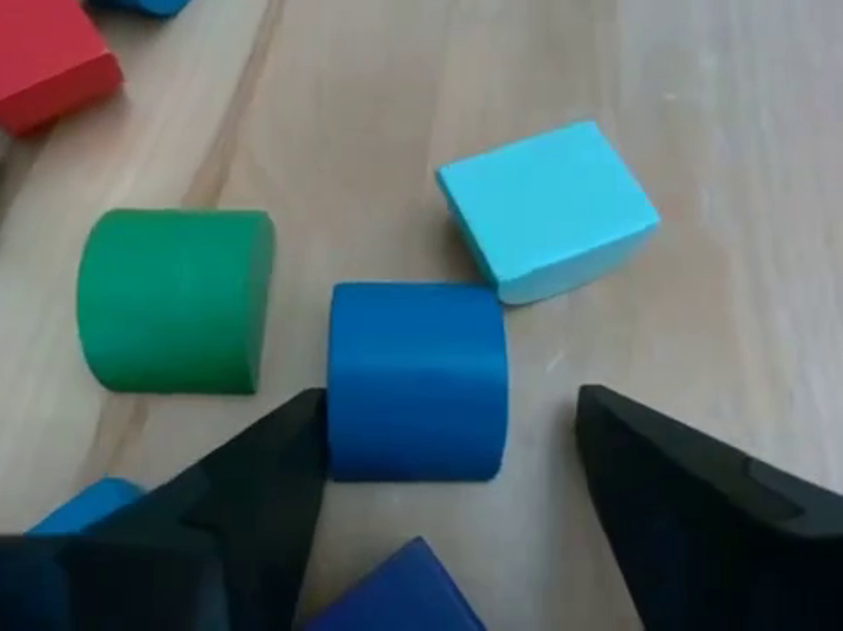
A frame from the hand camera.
If this picture were rotated 90 degrees counterclockwise, which of the light-blue cube at 548,205 or the green round-topped block at 172,322 would be further left? Format: JSON
Answer: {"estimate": "the light-blue cube"}
Which gripper side, right or left, should face away from the green round-topped block at 172,322 for a sideways push, as the camera sees it? Format: JSON
Answer: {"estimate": "right"}
If a divider were set up midway between the green round-topped block at 172,322 and the light-blue cube at 548,205, which compartment would the green round-topped block at 172,322 end up in, from the camera's view: left or right? Format: JSON
Answer: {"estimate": "left"}
Swinging the camera to the right, is the light-blue cube at 548,205 lost from view earlier or later than the middle of the current shot? Format: JSON
Answer: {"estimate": "later"}
A scanner reads this picture one horizontal line at a time, beginning with the bottom line. Which of the light-blue cube at 548,205 or the green round-topped block at 172,322 does it reach first? Format: JSON
Answer: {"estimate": "the green round-topped block"}
